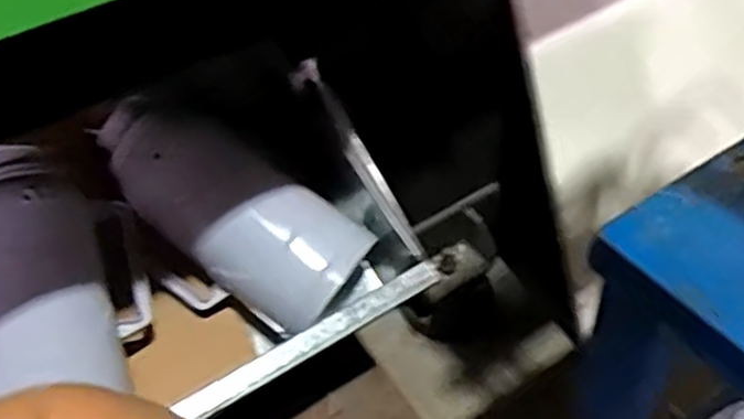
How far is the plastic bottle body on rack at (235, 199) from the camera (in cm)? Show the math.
Edge pixels: (106, 119), (340, 290)
Physical span ~ 35.3 cm
Span in the image = sqrt((340 - 106)**2 + (290 - 119)**2) = 290 px
Focal length ~ 820 px
Distance from the camera = focal length * physical span / span in the image = 820 * 35.3 / 290 = 99.8 cm
